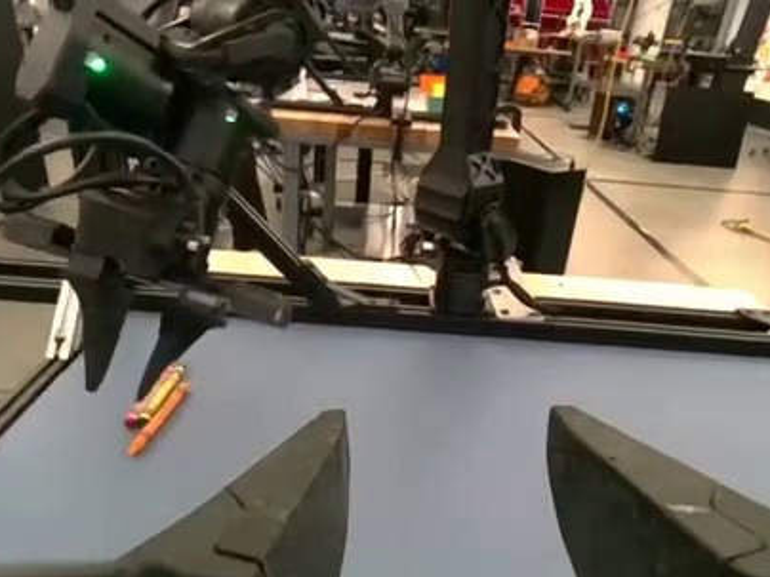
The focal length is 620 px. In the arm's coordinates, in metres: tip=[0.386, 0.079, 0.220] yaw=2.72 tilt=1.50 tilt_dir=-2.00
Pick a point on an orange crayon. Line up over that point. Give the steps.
Orange crayon: at (180, 393)
Spot straight below the gripper: below the picture
Offset right in the picture: about -0.164 m
Offset up in the picture: about 0.343 m
Picture right, in the arm's axes = (cos(yaw), sin(yaw)) = (cos(2.72), sin(2.72)) = (-0.912, 0.409)
Picture up, in the arm's axes = (-sin(yaw), cos(yaw)) = (-0.409, -0.912)
Move = offset right * picture right + offset up * picture up = -0.164 * (-0.912, 0.409) + 0.343 * (-0.409, -0.912) = (0.009, -0.380) m
New position = tip + move = (0.386, 0.079) + (0.009, -0.380) = (0.395, -0.301) m
Length of the move = sqrt(0.009^2 + (-0.380)^2) = 0.380 m
Lined up before moving (within 0.02 m)? 0.380 >= 0.02, so no
